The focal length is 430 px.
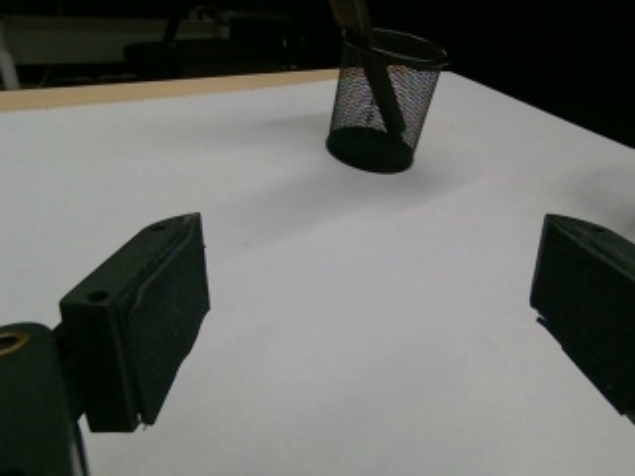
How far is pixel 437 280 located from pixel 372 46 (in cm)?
18.8

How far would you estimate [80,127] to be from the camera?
352 millimetres

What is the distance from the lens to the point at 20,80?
159.7 centimetres

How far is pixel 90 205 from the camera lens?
0.906 feet

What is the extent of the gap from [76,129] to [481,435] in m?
0.354

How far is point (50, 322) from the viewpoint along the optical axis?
0.661 ft

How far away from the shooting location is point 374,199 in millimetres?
338

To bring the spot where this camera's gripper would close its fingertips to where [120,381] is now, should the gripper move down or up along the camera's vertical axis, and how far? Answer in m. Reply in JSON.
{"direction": "down", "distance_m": 0.021}

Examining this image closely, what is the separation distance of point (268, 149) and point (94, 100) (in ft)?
0.647

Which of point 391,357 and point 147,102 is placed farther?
point 147,102

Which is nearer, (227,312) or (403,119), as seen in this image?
(227,312)

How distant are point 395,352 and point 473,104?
478mm

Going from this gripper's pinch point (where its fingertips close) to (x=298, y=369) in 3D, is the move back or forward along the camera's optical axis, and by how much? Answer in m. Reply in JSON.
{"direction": "forward", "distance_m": 0.091}

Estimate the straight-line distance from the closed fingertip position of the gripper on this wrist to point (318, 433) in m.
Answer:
0.106

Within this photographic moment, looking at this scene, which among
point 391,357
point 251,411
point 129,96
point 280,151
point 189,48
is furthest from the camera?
point 189,48

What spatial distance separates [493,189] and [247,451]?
0.316 meters

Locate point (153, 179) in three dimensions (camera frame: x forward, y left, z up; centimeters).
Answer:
(31.1, 11.5, 4.1)

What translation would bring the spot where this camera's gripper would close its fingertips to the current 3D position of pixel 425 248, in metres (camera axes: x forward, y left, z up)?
(0.184, -0.059, -0.006)

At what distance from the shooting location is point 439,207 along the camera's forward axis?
1.131ft

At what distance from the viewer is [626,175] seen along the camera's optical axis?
0.471m

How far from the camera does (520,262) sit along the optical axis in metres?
0.300

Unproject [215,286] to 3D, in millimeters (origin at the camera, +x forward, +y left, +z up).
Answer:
(236, 55, -26)

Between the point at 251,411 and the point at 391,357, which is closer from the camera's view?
the point at 251,411

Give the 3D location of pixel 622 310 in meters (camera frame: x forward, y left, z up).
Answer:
(0.075, -0.056, -0.013)

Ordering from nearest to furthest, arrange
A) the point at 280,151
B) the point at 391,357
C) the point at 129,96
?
the point at 391,357, the point at 280,151, the point at 129,96

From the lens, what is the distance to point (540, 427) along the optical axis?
0.195 meters

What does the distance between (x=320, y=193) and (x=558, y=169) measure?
288 millimetres
